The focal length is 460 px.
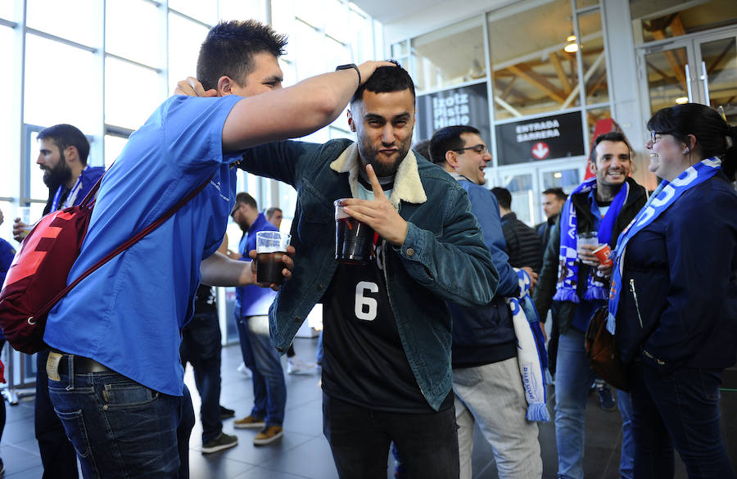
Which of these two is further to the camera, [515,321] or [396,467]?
[396,467]

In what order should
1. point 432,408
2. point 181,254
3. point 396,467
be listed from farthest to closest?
point 396,467 → point 432,408 → point 181,254

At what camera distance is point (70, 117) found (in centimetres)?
597

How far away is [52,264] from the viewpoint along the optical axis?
1040 millimetres

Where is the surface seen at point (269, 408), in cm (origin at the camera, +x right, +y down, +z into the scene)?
(-78, 133, 364)

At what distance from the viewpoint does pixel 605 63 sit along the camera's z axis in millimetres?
8930

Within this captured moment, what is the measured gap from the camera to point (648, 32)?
859 centimetres

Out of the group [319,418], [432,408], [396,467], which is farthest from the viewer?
[319,418]

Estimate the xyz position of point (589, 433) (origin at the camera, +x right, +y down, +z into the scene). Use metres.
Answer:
(1.61, 1.42, 3.38)

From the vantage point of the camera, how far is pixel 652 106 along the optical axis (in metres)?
8.52

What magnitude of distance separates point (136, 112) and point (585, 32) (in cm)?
845

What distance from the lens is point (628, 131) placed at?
862cm

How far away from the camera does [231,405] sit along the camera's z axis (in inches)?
177

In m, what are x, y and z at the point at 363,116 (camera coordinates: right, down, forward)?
(-0.02, -0.37, 1.39)

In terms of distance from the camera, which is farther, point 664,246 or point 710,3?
point 710,3

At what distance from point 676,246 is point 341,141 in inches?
51.5

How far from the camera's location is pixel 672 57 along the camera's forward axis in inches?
328

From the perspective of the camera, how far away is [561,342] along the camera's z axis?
2.48 m

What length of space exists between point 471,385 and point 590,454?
168 cm

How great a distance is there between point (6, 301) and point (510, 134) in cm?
990

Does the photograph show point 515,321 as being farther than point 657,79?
No

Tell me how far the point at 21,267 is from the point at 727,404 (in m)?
4.84

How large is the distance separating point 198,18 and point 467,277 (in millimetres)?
8099
